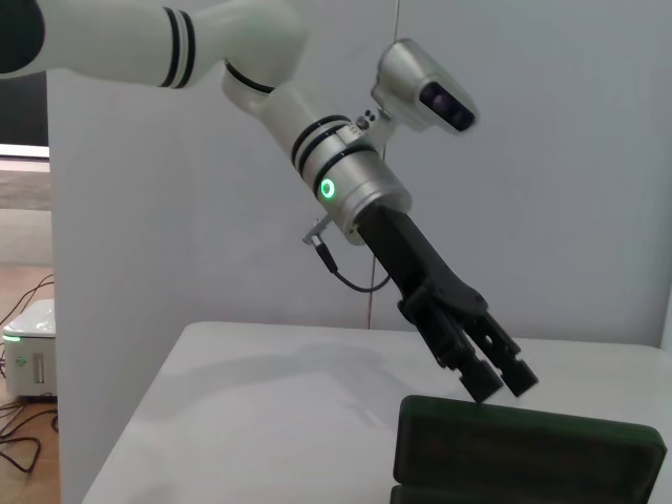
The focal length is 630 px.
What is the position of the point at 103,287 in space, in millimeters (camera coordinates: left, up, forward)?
(286, -38, 764)

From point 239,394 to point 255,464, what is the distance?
11.6 cm

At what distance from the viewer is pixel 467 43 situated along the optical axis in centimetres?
70.5

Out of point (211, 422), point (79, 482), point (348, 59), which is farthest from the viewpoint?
point (79, 482)

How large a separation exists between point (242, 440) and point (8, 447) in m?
1.42

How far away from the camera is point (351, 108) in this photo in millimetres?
715

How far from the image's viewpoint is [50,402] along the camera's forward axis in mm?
1870

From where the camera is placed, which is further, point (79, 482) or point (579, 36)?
point (79, 482)

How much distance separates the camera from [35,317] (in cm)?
193.1

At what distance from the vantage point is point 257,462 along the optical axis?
18.67 inches

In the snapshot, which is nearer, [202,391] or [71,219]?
[202,391]

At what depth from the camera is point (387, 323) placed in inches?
30.86

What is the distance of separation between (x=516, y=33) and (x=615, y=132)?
0.17 metres

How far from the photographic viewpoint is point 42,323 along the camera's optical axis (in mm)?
1879

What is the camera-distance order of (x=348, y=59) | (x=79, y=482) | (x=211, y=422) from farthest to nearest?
(x=79, y=482) → (x=348, y=59) → (x=211, y=422)

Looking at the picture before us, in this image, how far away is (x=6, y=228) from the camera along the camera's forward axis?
343.1 centimetres

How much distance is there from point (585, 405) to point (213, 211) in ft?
1.47

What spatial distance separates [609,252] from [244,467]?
1.714ft

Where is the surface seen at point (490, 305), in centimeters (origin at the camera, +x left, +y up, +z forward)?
(-18.2, -6.1, 78.2)

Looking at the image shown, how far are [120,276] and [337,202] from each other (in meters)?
0.40

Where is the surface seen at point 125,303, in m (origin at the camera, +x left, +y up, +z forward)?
(0.262, -0.059, 0.770)

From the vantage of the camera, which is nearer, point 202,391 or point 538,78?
point 202,391

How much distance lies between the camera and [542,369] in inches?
27.24
